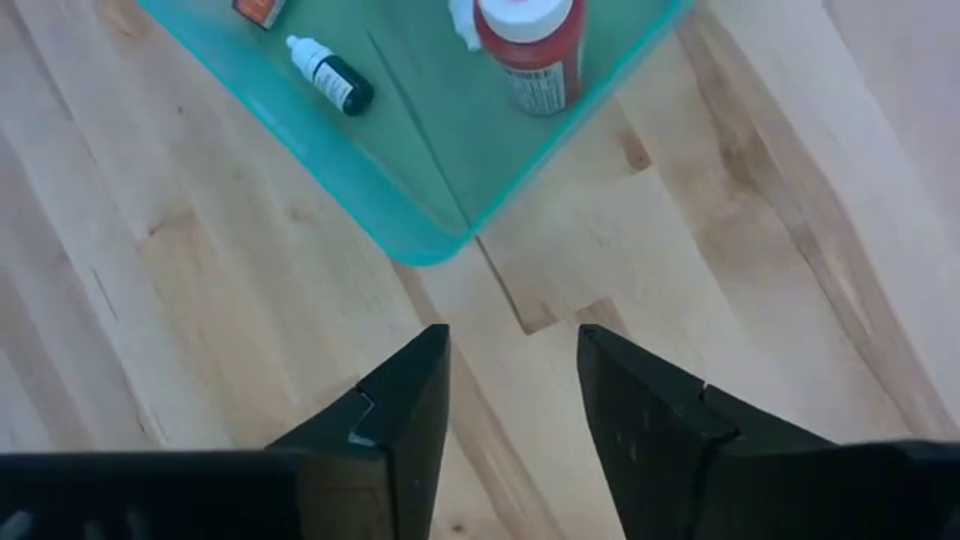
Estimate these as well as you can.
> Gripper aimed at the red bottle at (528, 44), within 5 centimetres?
Nope.
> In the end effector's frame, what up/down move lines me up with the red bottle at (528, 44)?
Up by 7 centimetres.
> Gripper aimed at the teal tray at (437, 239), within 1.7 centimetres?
Nope.
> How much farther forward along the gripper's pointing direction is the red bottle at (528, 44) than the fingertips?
Around 6 centimetres.
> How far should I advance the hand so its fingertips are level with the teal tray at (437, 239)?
Around 13 centimetres.
